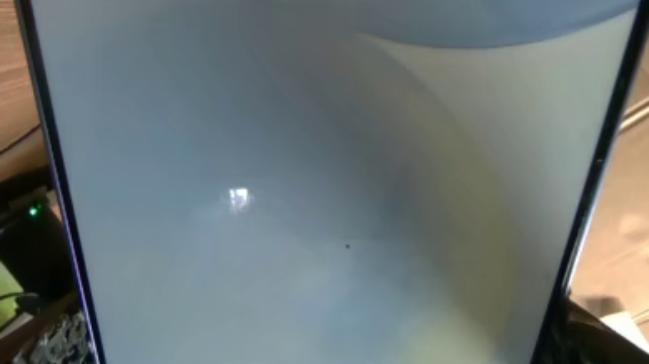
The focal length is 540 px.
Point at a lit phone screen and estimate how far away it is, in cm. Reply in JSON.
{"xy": [343, 128], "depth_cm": 7.3}
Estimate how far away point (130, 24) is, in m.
0.068
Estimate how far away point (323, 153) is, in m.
0.075
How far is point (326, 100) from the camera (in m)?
0.072
